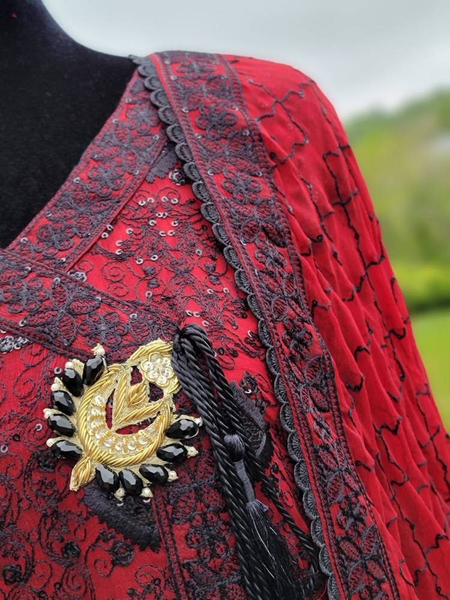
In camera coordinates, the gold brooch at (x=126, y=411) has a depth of 559 mm.
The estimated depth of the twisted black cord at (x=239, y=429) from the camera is 560 mm.
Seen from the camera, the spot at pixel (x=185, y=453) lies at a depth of 552 mm.
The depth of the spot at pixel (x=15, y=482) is 549 mm.
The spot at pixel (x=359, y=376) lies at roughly 656 mm from the camera.
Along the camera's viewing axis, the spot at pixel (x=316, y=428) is 595 mm out.
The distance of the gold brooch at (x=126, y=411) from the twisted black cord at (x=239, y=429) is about 68 mm.
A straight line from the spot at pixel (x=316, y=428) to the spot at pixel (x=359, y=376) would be 76 mm long.
